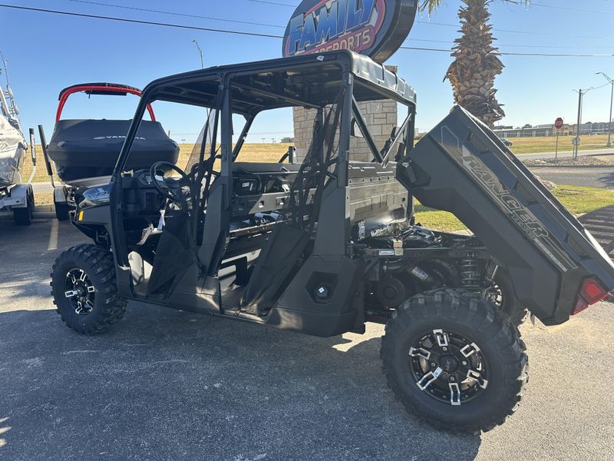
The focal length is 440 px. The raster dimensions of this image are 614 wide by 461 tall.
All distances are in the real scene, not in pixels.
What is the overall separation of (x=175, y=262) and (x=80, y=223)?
1.33 metres

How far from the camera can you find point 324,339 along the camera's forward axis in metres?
4.14

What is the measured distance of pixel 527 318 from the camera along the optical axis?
465cm

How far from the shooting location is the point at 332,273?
3031 mm

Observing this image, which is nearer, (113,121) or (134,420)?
(134,420)

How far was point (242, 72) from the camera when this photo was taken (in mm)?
3283

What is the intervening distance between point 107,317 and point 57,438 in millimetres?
1574

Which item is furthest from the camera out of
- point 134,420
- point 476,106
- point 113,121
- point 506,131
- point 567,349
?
point 506,131

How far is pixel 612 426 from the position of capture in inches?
108

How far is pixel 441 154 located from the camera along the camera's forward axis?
2791 mm

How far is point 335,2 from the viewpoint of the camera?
10.5 m

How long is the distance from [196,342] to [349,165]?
221cm

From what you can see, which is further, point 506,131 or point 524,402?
point 506,131

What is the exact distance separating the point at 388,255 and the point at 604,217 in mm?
8326

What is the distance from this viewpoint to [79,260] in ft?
13.9

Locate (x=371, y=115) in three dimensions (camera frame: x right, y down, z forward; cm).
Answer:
(97, -174, 662)

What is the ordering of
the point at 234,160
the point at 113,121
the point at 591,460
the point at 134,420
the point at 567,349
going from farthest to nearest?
the point at 113,121, the point at 234,160, the point at 567,349, the point at 134,420, the point at 591,460

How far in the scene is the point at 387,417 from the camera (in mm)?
2914

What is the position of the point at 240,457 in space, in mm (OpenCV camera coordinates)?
(-386, 1317, 2537)

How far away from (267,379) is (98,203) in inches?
91.6

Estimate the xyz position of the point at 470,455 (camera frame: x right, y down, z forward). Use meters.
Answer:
(0.95, 1.31, 2.54)

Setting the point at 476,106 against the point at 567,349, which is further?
the point at 476,106

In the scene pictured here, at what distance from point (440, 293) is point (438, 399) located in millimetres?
677
